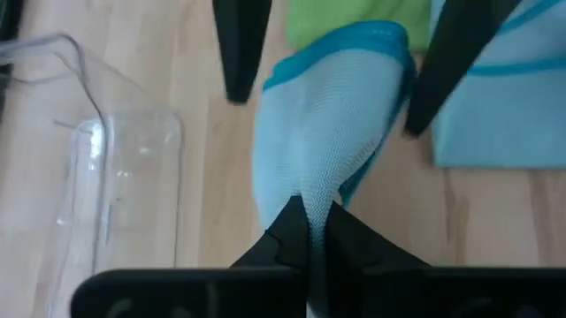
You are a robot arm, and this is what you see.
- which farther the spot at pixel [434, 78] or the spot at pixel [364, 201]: the spot at pixel [364, 201]
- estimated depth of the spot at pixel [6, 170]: 0.33 m
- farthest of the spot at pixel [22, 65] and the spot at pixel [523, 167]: the spot at pixel [22, 65]
